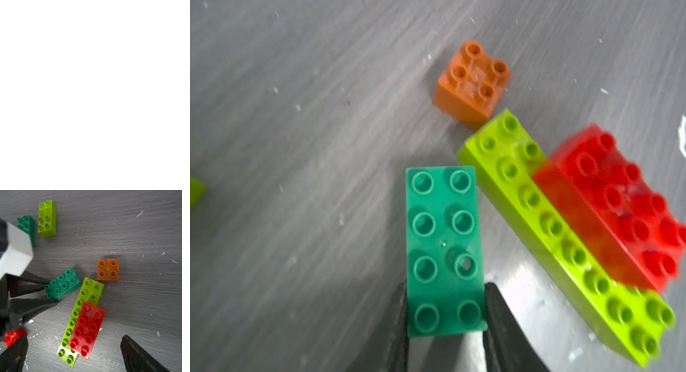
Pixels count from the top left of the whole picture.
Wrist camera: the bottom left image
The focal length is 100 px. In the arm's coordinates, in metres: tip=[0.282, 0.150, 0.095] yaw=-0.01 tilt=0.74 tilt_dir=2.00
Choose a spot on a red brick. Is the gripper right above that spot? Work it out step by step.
Red brick: at (87, 328)
Going straight down, the gripper lands at: (88, 329)
Offset right in the picture ≈ -0.001 m
Offset up in the picture ≈ 0.001 m
Picture right, in the arm's axes = (cos(yaw), sin(yaw)) = (cos(-0.01), sin(-0.01)) = (1.000, -0.010)
Picture up, in the arm's axes = (-sin(yaw), cos(yaw)) = (0.010, 1.000)
Move = offset right * picture right + offset up * picture up = -0.001 * (1.000, -0.010) + 0.001 * (0.010, 1.000) = (-0.001, 0.001) m
Target = tip + move = (0.282, 0.150) + (-0.001, 0.001) = (0.281, 0.151) m
Length of the move = sqrt((-0.001)^2 + 0.001^2) = 0.001 m
Lined up (within 0.02 m)? 0.001 < 0.02, so yes
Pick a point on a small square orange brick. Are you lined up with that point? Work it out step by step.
Small square orange brick: at (108, 269)
Going straight down, the gripper lands at: (88, 329)
Offset right in the picture ≈ 0.027 m
Offset up in the picture ≈ 0.078 m
Picture right, in the arm's axes = (cos(yaw), sin(yaw)) = (cos(-0.01), sin(-0.01)) = (1.000, -0.010)
Picture up, in the arm's axes = (-sin(yaw), cos(yaw)) = (0.010, 1.000)
Move = offset right * picture right + offset up * picture up = 0.027 * (1.000, -0.010) + 0.078 * (0.010, 1.000) = (0.028, 0.078) m
Target = tip + move = (0.282, 0.150) + (0.028, 0.078) = (0.310, 0.228) m
Length of the move = sqrt(0.028^2 + 0.078^2) = 0.083 m
Lined up (within 0.02 m)? 0.083 >= 0.02, so no
